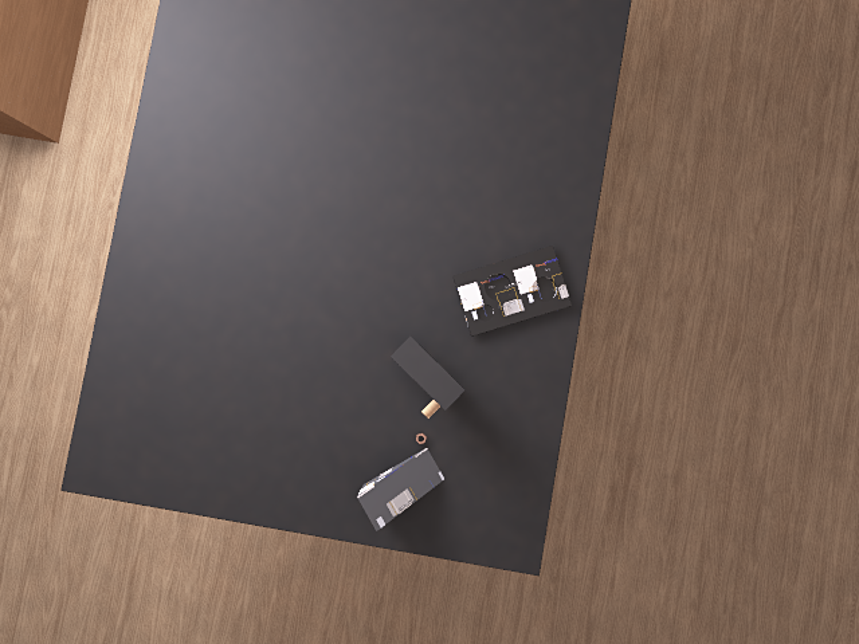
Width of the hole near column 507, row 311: 18 mm
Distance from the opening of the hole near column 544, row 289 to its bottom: 8 mm
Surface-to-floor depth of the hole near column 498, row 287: 10 mm
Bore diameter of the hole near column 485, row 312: 29 mm
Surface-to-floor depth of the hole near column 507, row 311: 4 mm
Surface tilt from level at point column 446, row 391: 0°
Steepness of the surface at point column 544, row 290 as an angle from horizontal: 0°
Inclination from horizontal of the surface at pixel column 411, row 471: 36°
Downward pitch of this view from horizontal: 87°
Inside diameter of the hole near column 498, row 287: 46 mm
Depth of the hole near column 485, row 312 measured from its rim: 6 mm
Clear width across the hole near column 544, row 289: 43 mm
